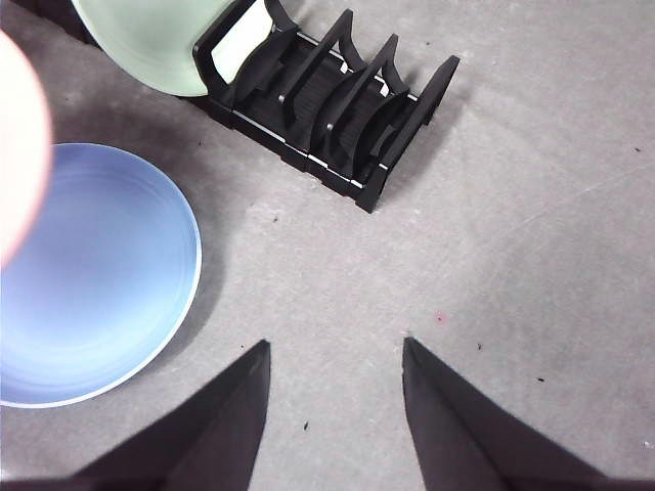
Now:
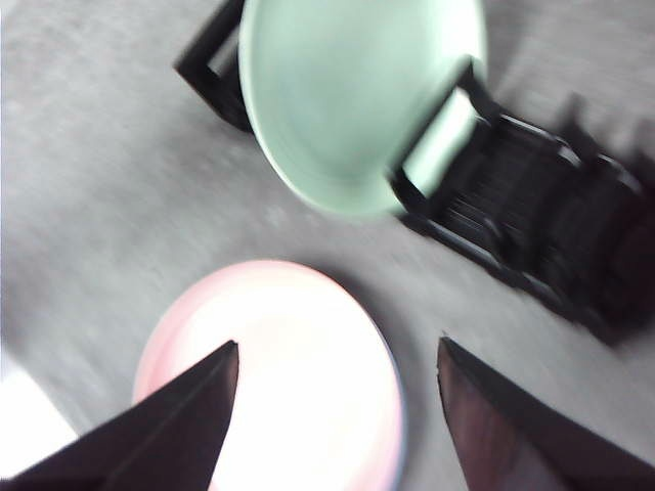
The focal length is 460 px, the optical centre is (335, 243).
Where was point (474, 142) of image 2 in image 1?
[271, 47]
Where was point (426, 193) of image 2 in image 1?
[228, 81]
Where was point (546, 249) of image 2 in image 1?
[324, 133]
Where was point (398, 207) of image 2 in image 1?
[204, 91]
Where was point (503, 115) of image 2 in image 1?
[298, 33]
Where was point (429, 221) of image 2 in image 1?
[232, 111]
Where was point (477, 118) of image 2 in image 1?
[274, 28]
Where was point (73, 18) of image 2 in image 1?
out of view
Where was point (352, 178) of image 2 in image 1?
[160, 56]
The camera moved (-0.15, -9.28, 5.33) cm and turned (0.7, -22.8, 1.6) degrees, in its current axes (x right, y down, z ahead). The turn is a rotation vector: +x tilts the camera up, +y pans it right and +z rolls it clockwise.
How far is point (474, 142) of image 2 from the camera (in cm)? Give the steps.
In image 1: (271, 47)
Lens distortion: small
Corrected for the turn = (271, 47) rotated by (-0.7, 22.8, -1.6) degrees = (451, 49)
Disparity in y = 49 - 142 = -93 px
Pixels from centre = 49 - 243 = -194 px
Depth = (focal length × move down - pixels from centre × move ahead) / disparity = (460 × (-9.28) - (-194) × 5.33) / (-93) = (-4268.8 - (-1034.02)) / (-93) = -3234.78 / (-93) = 34.8 cm
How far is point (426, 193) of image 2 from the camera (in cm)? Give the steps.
In image 1: (228, 81)
Lens distortion: small
Corrected for the turn = (228, 81) rotated by (-0.7, 22.8, -1.6) degrees = (409, 90)
Disparity in y = 90 - 193 = -103 px
Pixels from centre = 90 - 243 = -153 px
Depth = (focal length × move down - pixels from centre × move ahead) / disparity = (460 × (-9.28) - (-153) × 5.33) / (-103) = (-4268.8 - (-815.49)) / (-103) = -3453.31 / (-103) = 33.5 cm
